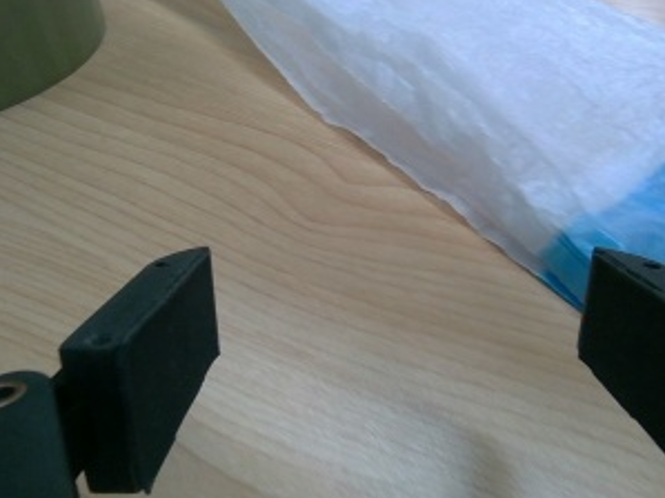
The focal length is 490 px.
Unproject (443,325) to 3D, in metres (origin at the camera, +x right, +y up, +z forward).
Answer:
(0.035, -0.024, 0.149)

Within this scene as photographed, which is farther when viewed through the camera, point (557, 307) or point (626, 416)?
point (557, 307)

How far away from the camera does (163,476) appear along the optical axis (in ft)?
0.401

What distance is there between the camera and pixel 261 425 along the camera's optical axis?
13.0 cm

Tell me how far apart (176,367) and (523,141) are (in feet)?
0.585

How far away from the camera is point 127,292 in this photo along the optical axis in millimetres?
80

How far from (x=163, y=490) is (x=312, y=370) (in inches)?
1.86

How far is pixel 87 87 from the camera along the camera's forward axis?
0.763 ft

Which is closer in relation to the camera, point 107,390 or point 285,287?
point 107,390

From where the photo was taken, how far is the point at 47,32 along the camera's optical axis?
0.221 metres

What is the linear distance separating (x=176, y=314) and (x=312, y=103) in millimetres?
163

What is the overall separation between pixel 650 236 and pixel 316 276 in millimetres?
120

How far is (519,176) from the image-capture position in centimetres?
19.1

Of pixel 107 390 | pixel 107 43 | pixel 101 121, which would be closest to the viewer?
pixel 107 390

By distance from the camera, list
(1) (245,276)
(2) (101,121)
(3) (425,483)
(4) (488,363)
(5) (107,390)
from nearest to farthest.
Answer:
1. (5) (107,390)
2. (3) (425,483)
3. (4) (488,363)
4. (1) (245,276)
5. (2) (101,121)

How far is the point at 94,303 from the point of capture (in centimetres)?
15.4

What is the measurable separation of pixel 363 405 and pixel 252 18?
0.230 m

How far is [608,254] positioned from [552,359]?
0.063 meters

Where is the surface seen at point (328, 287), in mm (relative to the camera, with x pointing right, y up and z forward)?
(-1, -13, 158)

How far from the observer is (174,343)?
0.265 ft

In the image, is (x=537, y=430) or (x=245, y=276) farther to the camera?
(x=245, y=276)

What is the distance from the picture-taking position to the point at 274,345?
5.70 inches

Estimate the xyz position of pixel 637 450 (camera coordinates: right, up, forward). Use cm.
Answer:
(8.1, -5.3, 12.4)
